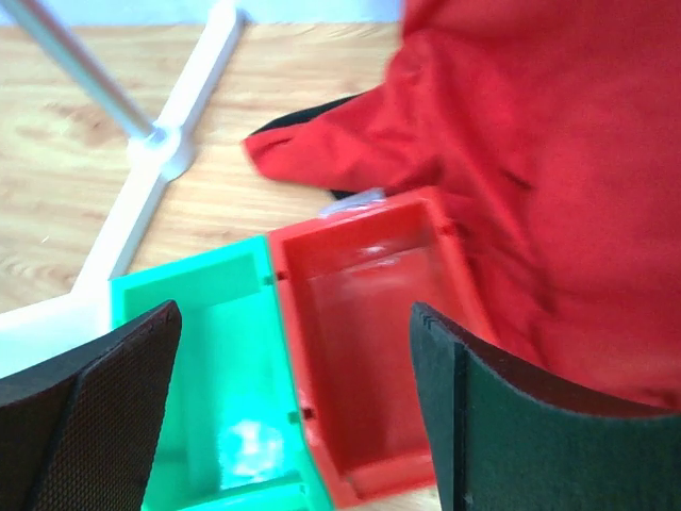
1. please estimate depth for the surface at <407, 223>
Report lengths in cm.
33 cm
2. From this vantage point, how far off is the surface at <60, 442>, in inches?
3 in
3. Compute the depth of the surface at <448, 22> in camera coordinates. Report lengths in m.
0.36 m
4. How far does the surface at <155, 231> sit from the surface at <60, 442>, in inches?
15 in
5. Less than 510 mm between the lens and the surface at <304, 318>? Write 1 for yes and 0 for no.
1
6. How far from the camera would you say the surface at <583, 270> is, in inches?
11 in
